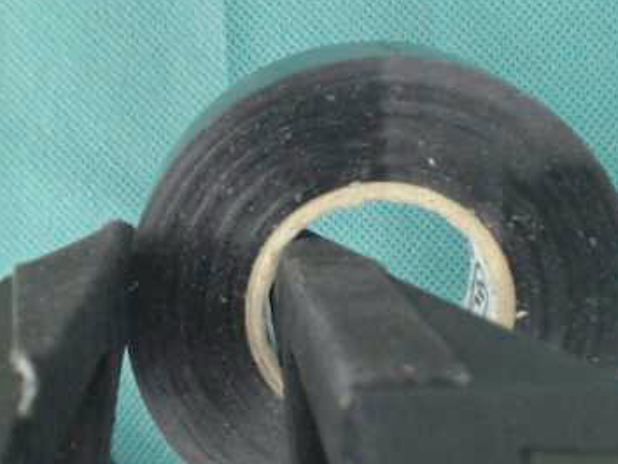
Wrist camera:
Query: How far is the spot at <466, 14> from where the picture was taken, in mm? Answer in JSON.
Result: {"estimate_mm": 227}
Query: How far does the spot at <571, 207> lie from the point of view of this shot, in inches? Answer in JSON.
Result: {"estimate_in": 6.1}
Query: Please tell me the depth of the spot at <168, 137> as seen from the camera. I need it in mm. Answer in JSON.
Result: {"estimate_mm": 230}
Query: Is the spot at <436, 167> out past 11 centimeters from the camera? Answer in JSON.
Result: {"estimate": true}
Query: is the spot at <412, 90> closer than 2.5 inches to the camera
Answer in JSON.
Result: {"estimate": false}
